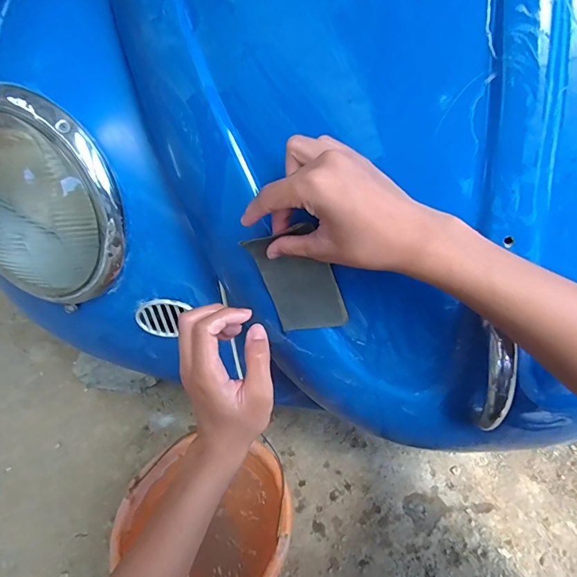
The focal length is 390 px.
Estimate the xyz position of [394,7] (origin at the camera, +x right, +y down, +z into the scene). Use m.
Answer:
(0.083, -0.221, 0.306)

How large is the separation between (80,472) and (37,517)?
0.090 metres

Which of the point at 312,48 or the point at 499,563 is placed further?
the point at 499,563

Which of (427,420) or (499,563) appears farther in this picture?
(499,563)

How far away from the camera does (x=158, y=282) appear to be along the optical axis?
496 mm

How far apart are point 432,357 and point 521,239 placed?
0.134m

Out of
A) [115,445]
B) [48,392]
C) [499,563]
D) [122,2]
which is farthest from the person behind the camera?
[48,392]

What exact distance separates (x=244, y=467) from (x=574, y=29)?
0.652 meters

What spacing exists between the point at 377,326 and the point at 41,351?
2.967 feet

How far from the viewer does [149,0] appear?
0.384m

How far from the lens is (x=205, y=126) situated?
0.364m

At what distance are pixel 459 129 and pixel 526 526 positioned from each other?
2.121 ft

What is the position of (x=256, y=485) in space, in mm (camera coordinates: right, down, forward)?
(-51, 312, 616)

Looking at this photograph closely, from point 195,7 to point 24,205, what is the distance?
32.5 cm

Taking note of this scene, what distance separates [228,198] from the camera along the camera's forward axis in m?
0.375

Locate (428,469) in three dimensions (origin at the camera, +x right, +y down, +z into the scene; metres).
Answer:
(0.250, 0.323, 0.695)

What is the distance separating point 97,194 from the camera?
437 millimetres

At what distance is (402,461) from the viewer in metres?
0.706

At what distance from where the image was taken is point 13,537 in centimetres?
67.4

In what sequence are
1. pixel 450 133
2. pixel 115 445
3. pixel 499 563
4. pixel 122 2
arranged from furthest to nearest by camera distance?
pixel 115 445
pixel 499 563
pixel 122 2
pixel 450 133

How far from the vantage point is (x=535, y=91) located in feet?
0.948

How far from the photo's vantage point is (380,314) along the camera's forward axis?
14.72 inches

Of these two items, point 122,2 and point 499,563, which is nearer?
point 122,2
